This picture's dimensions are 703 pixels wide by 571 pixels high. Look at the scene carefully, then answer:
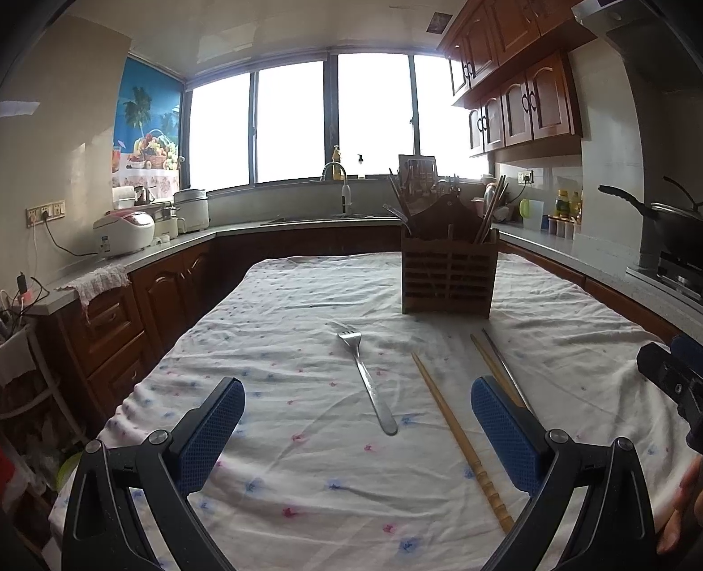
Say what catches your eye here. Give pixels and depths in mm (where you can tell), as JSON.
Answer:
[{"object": "sink tap", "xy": [344, 191], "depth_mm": 2002}, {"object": "metal fork", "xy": [367, 380], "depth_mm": 289}, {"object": "white flowered cloth", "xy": [287, 333], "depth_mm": 397}, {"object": "rice cooker", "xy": [123, 232]}, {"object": "wooden utensil holder", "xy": [448, 275], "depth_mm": 420}]

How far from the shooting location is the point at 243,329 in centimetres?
41.1

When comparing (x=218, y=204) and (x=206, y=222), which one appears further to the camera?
(x=218, y=204)

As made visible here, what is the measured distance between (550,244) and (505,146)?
1.03 meters

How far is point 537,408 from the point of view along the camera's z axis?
0.21 metres

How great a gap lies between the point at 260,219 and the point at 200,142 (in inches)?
42.27

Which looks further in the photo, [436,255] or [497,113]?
[497,113]

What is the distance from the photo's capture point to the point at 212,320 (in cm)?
44.0

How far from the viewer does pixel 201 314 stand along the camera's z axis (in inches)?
56.75

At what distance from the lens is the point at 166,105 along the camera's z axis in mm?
1590

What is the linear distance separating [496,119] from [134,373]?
2.49 meters

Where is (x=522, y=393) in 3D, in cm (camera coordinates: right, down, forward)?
(18.1, 11.3, 23.6)

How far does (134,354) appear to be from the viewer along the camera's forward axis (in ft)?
2.77

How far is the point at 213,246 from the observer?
1.57 meters

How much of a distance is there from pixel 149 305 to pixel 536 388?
1.33 m

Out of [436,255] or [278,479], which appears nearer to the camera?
[278,479]

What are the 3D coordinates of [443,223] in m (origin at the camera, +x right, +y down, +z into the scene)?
(0.161, -0.111, 0.463)

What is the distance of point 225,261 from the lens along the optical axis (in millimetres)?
1605
